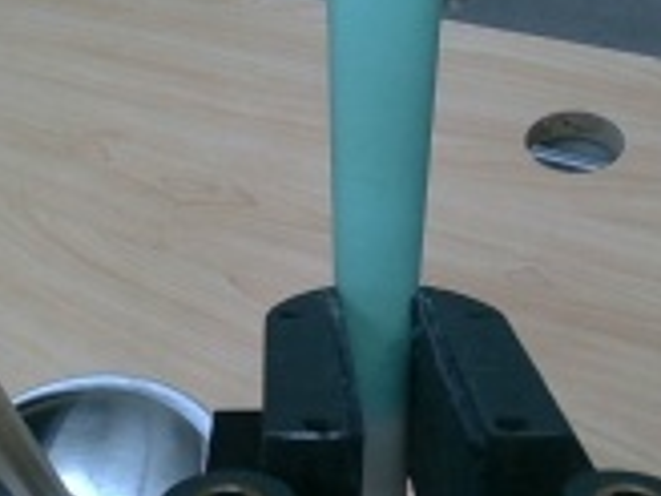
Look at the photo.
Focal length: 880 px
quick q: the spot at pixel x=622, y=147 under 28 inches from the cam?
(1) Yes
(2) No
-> (1)
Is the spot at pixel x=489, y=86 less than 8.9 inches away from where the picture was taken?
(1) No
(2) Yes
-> (1)
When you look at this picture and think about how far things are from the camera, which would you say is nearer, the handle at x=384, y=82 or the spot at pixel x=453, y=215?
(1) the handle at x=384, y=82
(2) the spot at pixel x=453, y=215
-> (1)
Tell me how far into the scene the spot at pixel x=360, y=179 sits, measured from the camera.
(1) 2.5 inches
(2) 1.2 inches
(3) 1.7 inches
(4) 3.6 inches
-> (4)
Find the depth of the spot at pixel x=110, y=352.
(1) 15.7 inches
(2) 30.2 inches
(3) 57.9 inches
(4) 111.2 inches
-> (1)
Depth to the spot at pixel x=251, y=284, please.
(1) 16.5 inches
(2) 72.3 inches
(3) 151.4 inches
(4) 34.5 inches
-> (1)
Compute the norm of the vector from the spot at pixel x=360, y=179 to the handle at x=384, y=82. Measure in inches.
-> 0.4 inches
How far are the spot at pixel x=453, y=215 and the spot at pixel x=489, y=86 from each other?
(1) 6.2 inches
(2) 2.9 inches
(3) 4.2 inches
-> (3)
